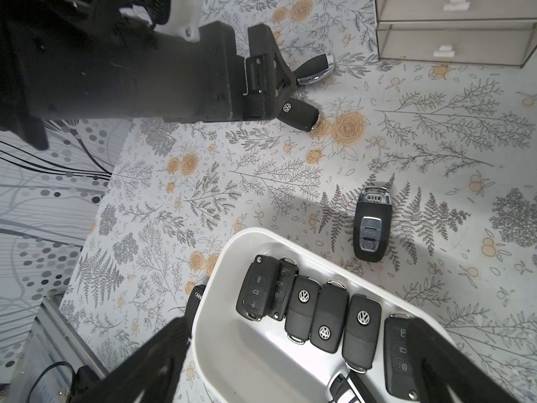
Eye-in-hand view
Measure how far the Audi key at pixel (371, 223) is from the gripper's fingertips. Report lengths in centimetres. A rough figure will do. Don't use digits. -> Eighteen centimetres
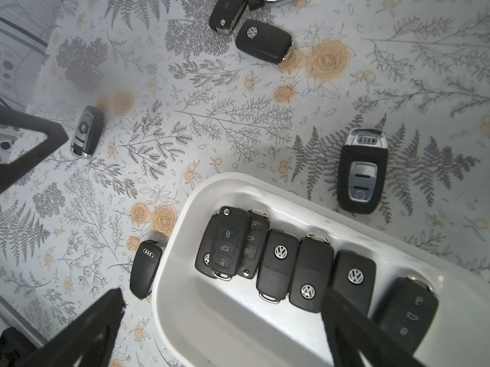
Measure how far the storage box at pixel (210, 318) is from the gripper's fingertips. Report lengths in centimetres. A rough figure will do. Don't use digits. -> Sixteen centimetres
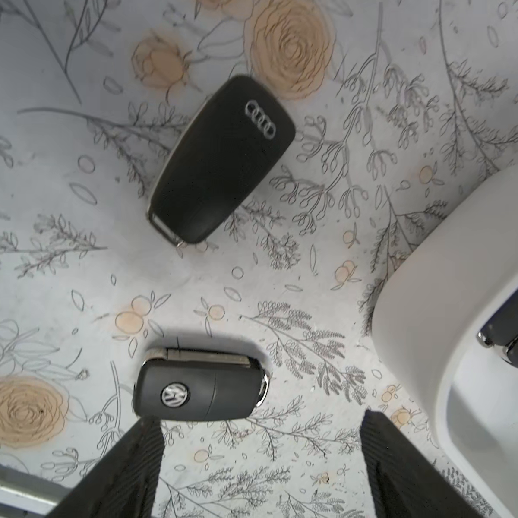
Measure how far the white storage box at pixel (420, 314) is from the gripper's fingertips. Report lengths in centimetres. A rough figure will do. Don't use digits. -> Nine centimetres
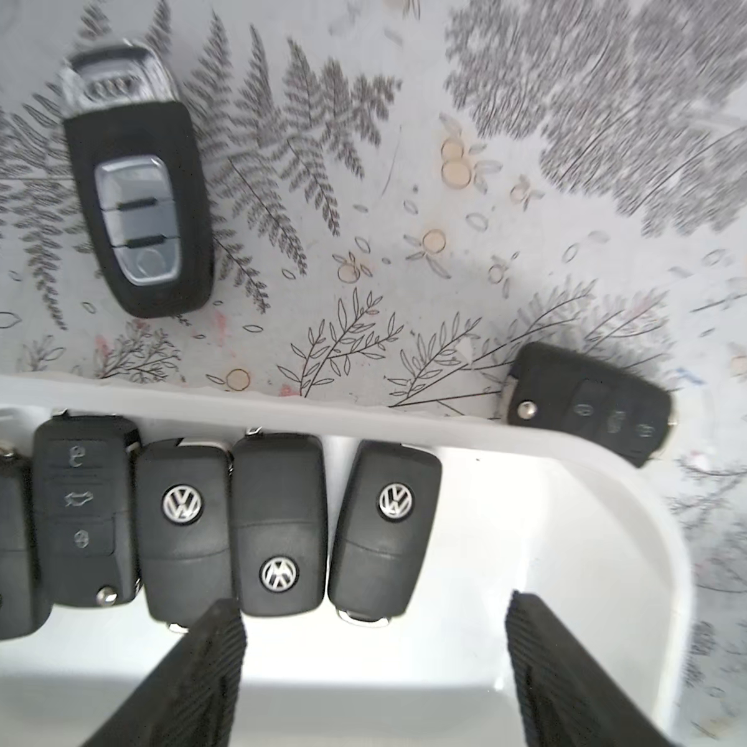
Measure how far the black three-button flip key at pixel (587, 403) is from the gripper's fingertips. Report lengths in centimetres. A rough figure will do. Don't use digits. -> Eleven centimetres
